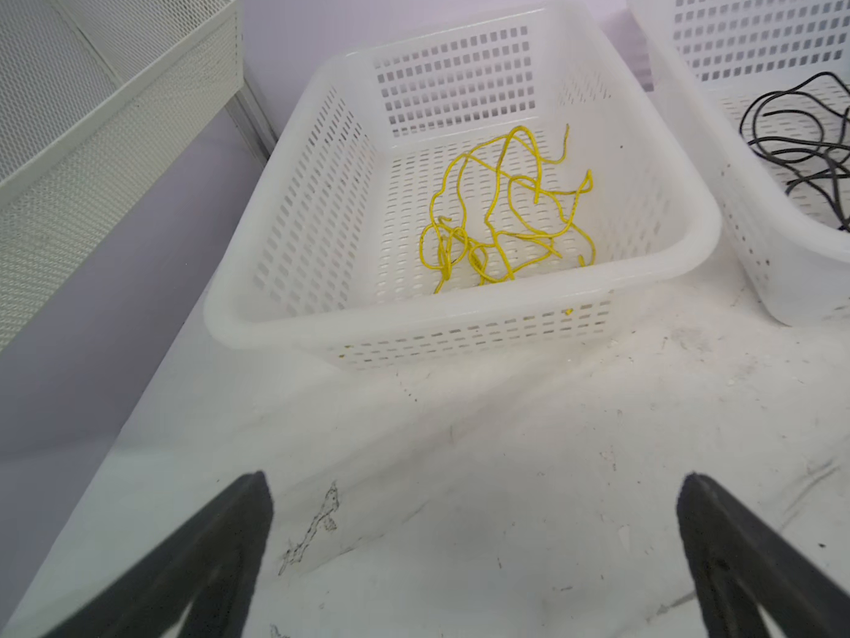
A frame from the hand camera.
<question>Looking down the gripper's axis, how far ahead of the tips is the white perforated plastic basket at [322, 281]?
Options: 47.1 centimetres | 31.2 centimetres | 20.6 centimetres | 13.6 centimetres</question>
<answer>20.6 centimetres</answer>
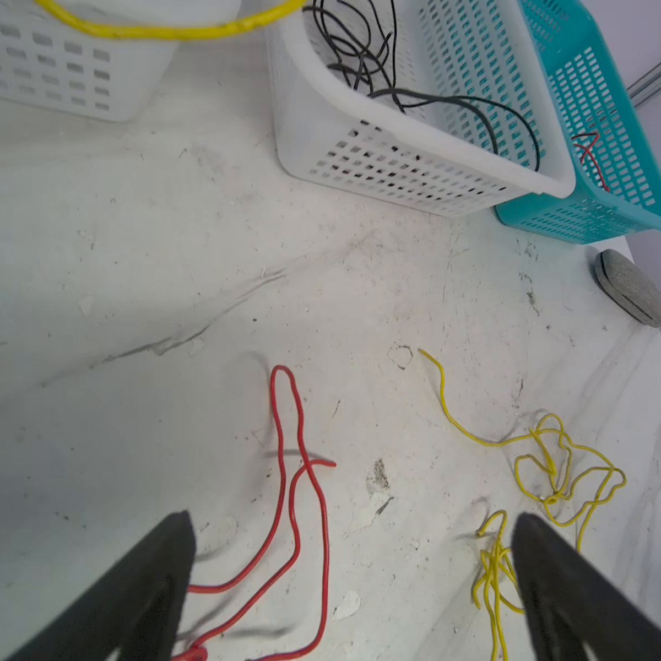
<question>Looking down the gripper's axis, how far ahead of the tips is the white perforated plastic basket at [412, 159]?
Options: 46.8 centimetres | 9.8 centimetres | 21.4 centimetres</question>
<answer>21.4 centimetres</answer>
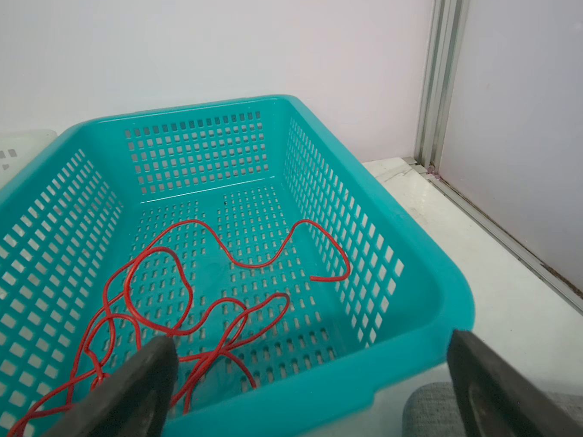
<question>Looking down the gripper's axis, how far ahead of the tips is the teal basket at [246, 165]?
Options: 5.8 centimetres | 10.2 centimetres | 17.6 centimetres | 30.7 centimetres</question>
<answer>30.7 centimetres</answer>
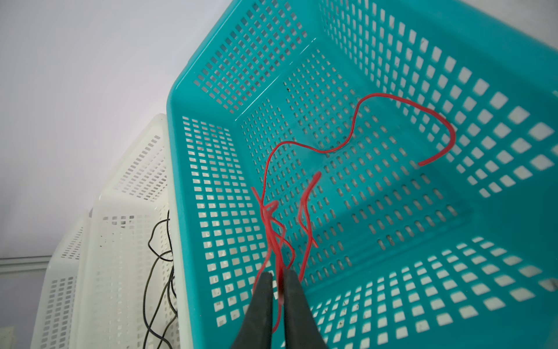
<question>Looking down the gripper's axis, how far ahead of the tips is the teal basket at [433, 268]?
Options: 0.7 centimetres | 3.0 centimetres | 1.9 centimetres | 1.1 centimetres</question>
<answer>3.0 centimetres</answer>
